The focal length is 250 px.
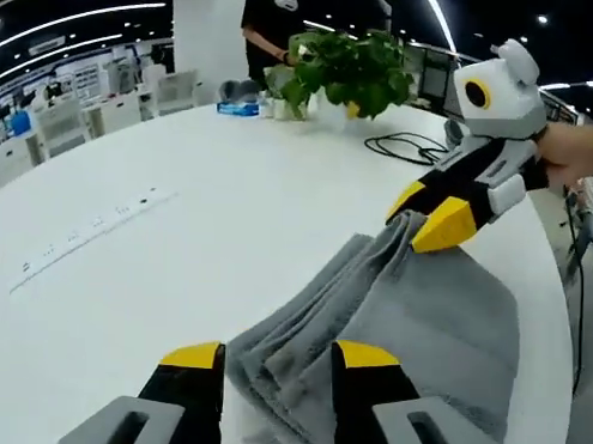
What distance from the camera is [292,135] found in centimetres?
58.5

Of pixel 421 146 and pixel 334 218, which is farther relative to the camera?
pixel 421 146

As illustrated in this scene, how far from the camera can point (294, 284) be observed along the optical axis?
0.716 feet

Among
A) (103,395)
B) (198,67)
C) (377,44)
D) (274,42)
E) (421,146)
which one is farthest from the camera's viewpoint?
(198,67)

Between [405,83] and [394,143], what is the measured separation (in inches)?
6.56

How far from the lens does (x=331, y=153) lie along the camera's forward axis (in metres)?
0.497

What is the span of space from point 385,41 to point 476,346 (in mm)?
674

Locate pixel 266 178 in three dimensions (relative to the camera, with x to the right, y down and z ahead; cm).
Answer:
(-4.5, -6.6, 38.2)

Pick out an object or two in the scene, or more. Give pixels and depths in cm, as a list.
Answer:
- potted plant (351, 58): 49.4 cm
- flat white strip (94, 231): 25.1 cm
- person (285, 10): 114.4 cm
- blue pack (235, 109): 74.7 cm
- white table (153, 297): 18.9 cm
- grey towel (429, 321): 13.8 cm

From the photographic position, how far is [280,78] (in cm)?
59.5

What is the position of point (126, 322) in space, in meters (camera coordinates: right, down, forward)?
(-0.140, 0.082, 0.164)

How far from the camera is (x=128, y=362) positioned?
0.447 ft

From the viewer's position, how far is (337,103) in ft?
1.764

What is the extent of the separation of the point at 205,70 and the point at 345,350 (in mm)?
3332

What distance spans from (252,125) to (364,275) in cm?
59.3

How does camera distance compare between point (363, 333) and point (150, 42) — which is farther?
point (150, 42)

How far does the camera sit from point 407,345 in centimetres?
12.8

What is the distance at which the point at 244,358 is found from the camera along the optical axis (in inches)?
5.03
